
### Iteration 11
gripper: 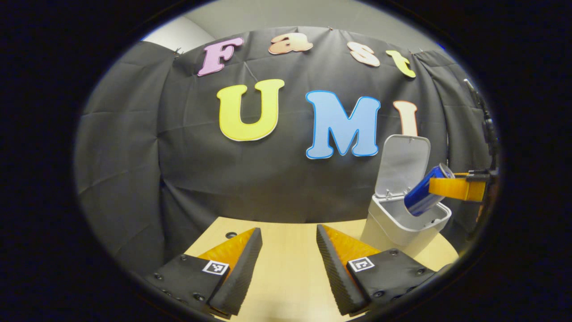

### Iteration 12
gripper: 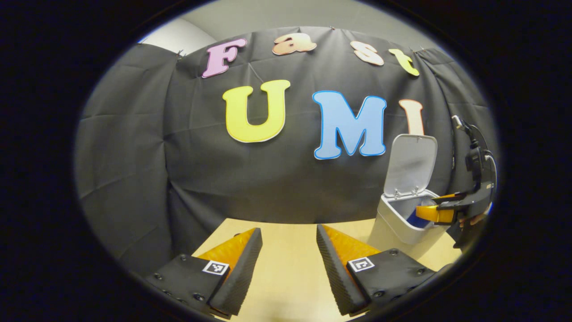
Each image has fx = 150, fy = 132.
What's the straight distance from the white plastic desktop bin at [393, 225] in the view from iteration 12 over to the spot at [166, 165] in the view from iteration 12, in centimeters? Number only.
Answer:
120.5
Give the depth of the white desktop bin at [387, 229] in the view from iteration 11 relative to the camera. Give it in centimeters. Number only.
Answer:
23.6
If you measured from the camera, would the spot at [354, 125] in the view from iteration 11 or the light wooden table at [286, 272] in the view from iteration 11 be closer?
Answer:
light wooden table at [286, 272] in the view from iteration 11
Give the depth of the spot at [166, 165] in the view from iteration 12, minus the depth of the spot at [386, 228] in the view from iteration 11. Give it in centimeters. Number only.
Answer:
49.9
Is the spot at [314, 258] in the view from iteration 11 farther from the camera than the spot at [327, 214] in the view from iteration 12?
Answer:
nope
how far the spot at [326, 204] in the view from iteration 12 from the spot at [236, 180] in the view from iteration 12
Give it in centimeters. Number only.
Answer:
45.4
